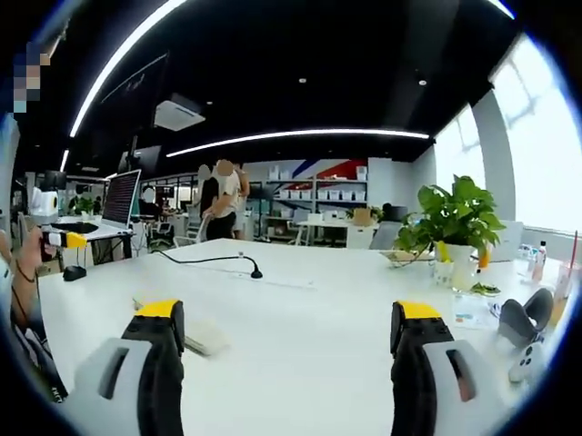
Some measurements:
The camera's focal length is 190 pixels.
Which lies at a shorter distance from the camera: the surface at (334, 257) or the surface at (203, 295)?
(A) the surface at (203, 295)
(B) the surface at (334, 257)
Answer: A
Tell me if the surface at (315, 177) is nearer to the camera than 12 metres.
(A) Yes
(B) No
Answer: A
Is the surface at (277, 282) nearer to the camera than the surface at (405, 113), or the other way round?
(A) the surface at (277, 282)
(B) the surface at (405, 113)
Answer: A
